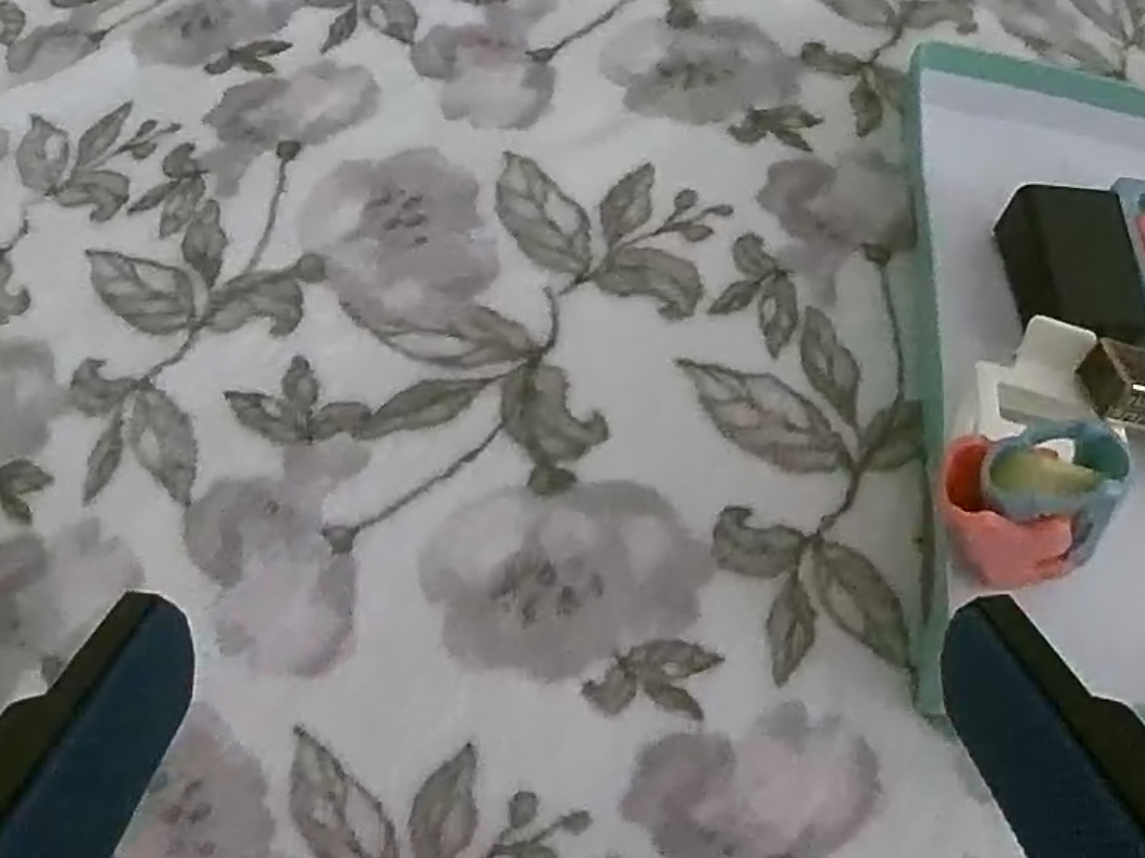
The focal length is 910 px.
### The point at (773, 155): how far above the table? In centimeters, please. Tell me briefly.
Relative to the table, the height of the point at (773, 155) is 0 cm.

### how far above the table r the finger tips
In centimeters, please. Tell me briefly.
The tool tip's height over the table is 11 cm.

